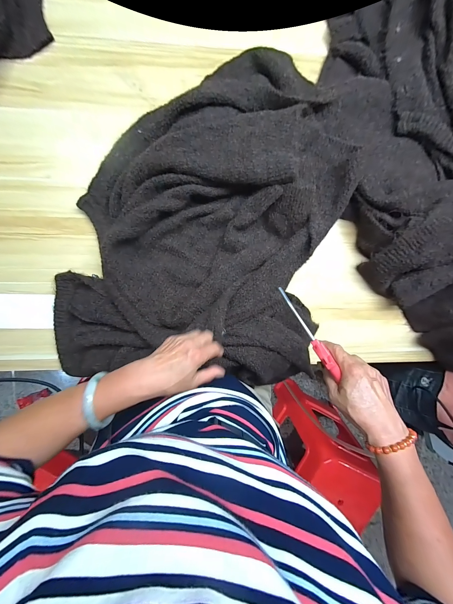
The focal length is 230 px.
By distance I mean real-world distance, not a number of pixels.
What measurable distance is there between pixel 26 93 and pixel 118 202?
0.939 ft

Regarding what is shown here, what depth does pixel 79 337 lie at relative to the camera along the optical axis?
48.6 cm

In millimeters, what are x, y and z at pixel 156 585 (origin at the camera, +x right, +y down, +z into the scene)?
(-43, 173, 139)

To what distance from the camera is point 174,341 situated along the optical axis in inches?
13.52

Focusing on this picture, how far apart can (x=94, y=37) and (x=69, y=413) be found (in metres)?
0.708

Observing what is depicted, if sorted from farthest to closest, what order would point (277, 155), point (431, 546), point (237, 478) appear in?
point (277, 155) → point (431, 546) → point (237, 478)

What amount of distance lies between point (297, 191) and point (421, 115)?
29.0 centimetres

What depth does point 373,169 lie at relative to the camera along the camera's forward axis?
0.448 meters

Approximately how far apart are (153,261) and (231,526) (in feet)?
1.466

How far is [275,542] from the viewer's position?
180 mm

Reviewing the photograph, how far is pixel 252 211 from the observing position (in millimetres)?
466

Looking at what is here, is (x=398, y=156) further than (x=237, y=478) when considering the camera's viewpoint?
Yes

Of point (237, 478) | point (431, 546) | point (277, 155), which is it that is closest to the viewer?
point (237, 478)

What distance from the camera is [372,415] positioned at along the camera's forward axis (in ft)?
0.975

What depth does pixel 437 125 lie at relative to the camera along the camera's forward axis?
1.442 feet

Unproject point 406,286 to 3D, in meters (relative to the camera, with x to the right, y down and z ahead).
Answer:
(0.393, -0.034, 0.495)

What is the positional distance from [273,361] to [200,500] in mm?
316

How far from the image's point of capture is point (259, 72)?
447 mm

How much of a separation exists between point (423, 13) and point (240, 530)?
2.783ft

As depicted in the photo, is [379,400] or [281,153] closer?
[379,400]

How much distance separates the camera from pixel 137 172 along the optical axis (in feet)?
1.444

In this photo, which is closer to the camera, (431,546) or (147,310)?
(431,546)

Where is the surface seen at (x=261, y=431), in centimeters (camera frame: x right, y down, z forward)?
(5.3, 19.6, 34.3)
